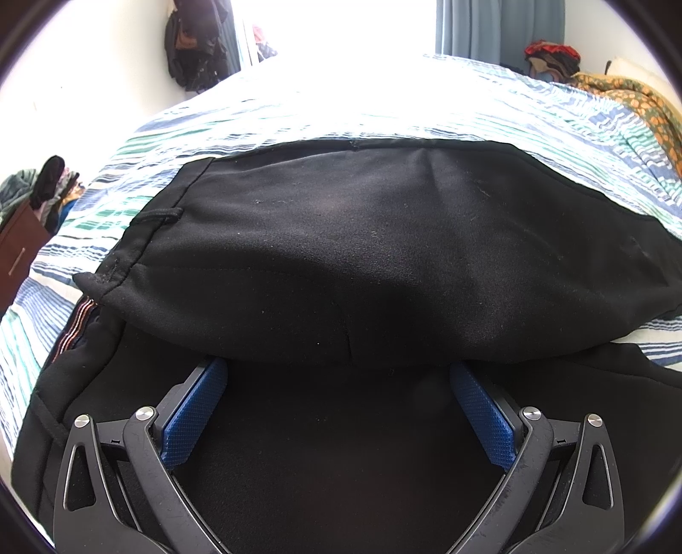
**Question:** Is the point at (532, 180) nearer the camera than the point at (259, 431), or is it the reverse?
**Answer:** The point at (259, 431).

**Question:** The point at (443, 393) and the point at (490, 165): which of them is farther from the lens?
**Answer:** The point at (490, 165).

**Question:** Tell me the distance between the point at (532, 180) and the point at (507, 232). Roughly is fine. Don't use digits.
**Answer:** Eight centimetres.

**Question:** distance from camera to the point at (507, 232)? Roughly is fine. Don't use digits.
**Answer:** Twelve centimetres.

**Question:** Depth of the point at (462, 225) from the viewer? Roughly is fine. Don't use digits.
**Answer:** Twelve centimetres.

